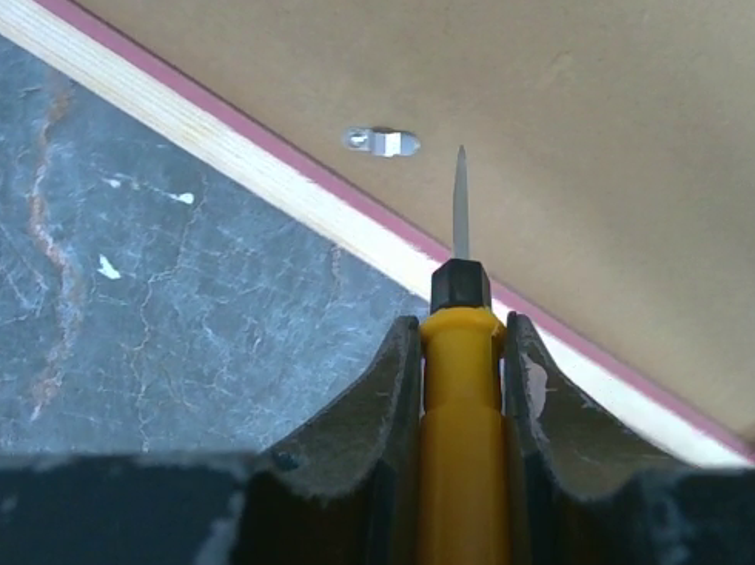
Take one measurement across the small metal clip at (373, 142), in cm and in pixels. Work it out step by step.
Actual span ~ 2.4 cm
Endpoints: (344, 142), (418, 142)
Apparent span = 418 - 344 = 74 px
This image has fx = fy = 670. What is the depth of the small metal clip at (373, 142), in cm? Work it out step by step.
Distance = focal length * actual span / apparent span = 670 * 2.4 / 74 = 21.7 cm
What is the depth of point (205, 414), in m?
0.290
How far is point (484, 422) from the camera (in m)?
0.106
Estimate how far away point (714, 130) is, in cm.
20.5
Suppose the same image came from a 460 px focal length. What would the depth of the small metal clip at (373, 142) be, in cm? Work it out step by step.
Distance = focal length * actual span / apparent span = 460 * 2.4 / 74 = 14.9 cm
